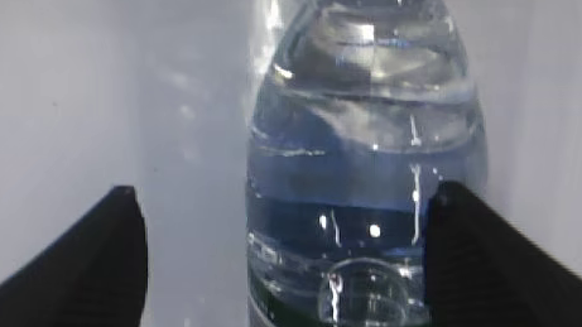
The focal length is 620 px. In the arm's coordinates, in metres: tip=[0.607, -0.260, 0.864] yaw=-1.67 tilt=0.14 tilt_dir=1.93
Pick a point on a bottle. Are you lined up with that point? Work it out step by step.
Bottle: pixel (368, 159)
Spot straight below the gripper: (304, 57)
Error right in the picture: about 0.018 m
Error up in the picture: about -0.005 m
Picture right, in the arm's axes = (cos(yaw), sin(yaw)) = (cos(-1.67), sin(-1.67)) = (-0.099, -0.995)
Picture up, in the arm's axes = (-sin(yaw), cos(yaw)) = (0.995, -0.099)
Move = error right * picture right + error up * picture up = 0.018 * (-0.099, -0.995) + (-0.005) * (0.995, -0.099) = (-0.007, -0.017) m
New position = tip + move = (0.607, -0.260) + (-0.007, -0.017) = (0.600, -0.277) m
Length of the move = sqrt((-0.007)^2 + (-0.017)^2) = 0.018 m
Lined up (within 0.02 m)? 0.018 < 0.02, so yes
